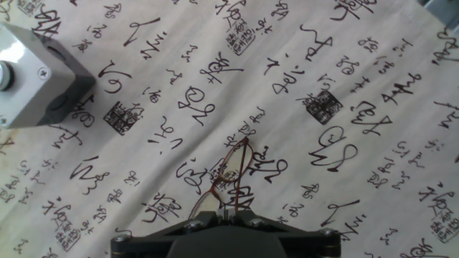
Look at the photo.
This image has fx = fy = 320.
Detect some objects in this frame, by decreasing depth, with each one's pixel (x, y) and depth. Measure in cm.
- brown-framed eyeglasses: [236, 162], 36.9 cm
- grey plastic object: [48, 83], 30.0 cm

